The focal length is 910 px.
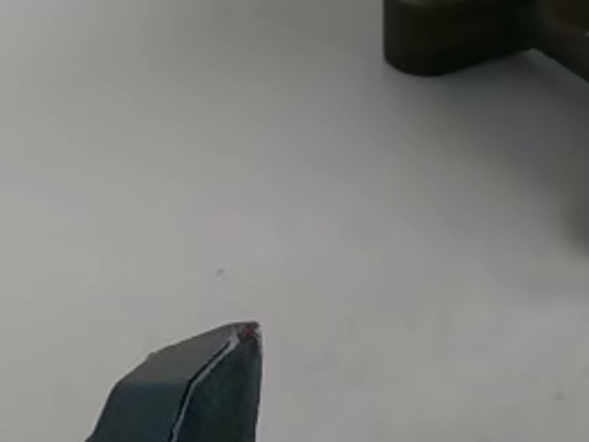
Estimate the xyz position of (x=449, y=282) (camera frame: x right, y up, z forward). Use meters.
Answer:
(0.030, -0.012, 0.172)

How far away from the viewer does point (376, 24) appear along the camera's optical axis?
0.256 meters

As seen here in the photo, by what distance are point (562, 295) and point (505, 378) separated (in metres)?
0.026

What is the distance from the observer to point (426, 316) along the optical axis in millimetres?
165

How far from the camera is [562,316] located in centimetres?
16.4

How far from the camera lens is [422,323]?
6.44 inches

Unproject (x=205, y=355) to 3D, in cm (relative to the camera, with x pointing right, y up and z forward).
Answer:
(-0.8, -1.3, 8.8)

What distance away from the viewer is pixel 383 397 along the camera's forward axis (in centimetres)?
14.9

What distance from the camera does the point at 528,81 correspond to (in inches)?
9.02

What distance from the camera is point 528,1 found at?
0.229 m

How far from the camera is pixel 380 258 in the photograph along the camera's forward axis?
17.7cm

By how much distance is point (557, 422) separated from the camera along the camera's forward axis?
0.143 m

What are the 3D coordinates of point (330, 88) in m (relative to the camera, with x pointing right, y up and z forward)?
(0.010, 0.033, 0.231)
